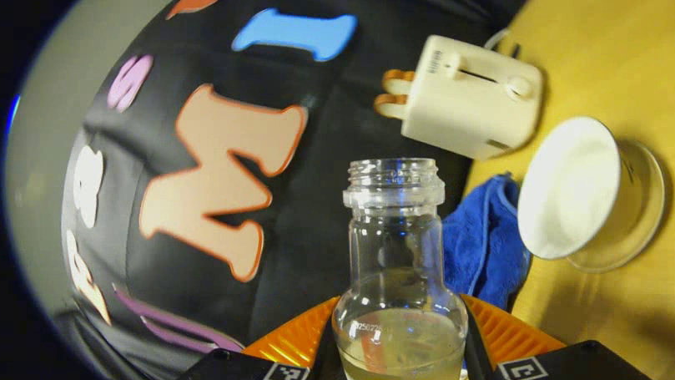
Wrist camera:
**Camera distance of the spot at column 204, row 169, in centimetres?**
Looks like 48.1 cm.

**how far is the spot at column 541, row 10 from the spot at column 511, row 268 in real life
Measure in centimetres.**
roughly 50.6 cm

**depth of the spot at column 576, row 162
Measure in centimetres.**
10.6 cm or so.

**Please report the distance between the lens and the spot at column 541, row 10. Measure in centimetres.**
Roughly 26.7 cm from the viewpoint.

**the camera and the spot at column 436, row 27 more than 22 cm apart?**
yes

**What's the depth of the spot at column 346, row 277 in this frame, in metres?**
I'd say 0.468 m.

